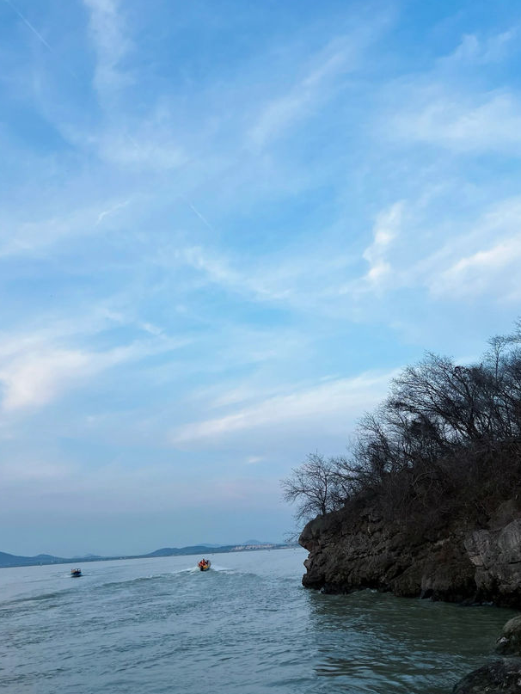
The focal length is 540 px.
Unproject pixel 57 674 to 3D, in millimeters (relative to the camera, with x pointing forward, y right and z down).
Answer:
(19150, -7233, 11677)

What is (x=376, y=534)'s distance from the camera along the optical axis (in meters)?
37.4

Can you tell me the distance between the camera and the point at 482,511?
97.8 ft

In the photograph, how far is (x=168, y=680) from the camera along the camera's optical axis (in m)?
16.7

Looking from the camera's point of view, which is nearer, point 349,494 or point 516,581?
point 516,581

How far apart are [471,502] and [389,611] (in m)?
8.05

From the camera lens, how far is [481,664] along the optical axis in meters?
14.8

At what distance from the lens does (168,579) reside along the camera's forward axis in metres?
71.0

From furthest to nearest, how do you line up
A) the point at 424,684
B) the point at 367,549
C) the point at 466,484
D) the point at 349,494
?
the point at 349,494
the point at 367,549
the point at 466,484
the point at 424,684

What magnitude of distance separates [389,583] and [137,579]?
5225 cm

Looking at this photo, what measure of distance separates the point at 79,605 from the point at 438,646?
3538 cm

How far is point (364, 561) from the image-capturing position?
3758 cm

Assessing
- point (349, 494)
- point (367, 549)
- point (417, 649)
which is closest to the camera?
point (417, 649)

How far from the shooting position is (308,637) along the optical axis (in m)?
22.2

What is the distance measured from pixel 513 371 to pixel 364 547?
16171mm

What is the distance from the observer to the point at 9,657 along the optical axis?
77.3 ft

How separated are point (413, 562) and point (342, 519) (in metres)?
9.21

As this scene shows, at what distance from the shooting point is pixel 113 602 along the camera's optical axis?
44340mm

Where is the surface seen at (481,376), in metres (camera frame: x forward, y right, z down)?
(37.50, 15.36, 2.07)

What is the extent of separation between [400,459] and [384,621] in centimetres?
1707

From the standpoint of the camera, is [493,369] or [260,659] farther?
[493,369]

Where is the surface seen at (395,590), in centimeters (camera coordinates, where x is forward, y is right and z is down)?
(3311, 830, 1503)
